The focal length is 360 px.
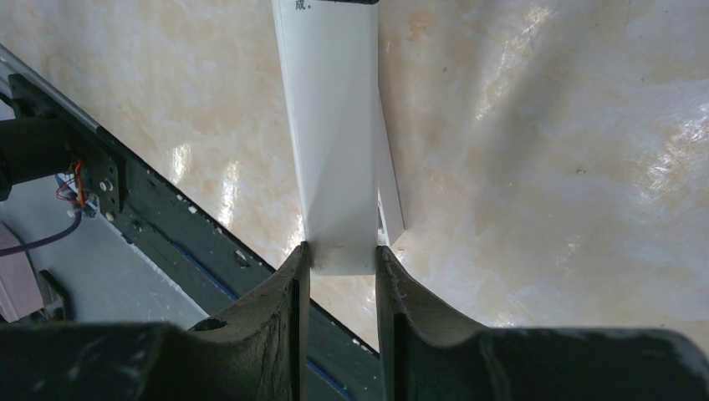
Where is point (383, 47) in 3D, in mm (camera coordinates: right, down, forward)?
(14, -78, 180)

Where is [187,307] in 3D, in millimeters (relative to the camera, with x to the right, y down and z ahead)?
(-184, 116, 396)

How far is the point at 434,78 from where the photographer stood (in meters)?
0.17

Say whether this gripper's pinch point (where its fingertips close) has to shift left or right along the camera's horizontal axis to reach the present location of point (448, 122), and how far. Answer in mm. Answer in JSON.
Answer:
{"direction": "right", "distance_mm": 50}

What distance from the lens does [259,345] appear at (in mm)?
56

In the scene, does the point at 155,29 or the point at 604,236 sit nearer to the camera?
the point at 604,236

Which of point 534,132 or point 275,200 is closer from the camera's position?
point 534,132

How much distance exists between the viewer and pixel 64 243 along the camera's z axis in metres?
0.54

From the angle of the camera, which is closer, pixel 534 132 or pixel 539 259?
pixel 534 132

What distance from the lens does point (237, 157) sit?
270 millimetres

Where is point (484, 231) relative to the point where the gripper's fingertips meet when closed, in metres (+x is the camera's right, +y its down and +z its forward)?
(0.072, -0.005, 0.040)

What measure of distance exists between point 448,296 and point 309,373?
0.545ft

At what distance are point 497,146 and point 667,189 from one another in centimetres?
6.7

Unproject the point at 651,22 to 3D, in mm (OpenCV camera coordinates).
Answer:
(105, -64, 127)

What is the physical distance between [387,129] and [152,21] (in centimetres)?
20.1

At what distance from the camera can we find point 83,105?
1.192ft

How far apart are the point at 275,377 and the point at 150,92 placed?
0.994 ft

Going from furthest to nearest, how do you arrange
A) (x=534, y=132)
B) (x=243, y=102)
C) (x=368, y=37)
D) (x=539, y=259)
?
(x=243, y=102), (x=539, y=259), (x=534, y=132), (x=368, y=37)

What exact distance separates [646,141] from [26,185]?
2.346 ft

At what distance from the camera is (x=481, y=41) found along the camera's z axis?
6.17 inches

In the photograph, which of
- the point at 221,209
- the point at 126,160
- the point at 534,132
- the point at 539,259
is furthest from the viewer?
the point at 126,160

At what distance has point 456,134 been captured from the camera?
0.18m

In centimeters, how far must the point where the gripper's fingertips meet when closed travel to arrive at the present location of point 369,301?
11.6

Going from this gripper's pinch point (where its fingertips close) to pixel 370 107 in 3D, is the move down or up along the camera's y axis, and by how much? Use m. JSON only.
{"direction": "up", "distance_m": 0.050}

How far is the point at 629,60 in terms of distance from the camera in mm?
134

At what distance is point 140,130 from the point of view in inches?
12.79

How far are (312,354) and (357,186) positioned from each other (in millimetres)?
229
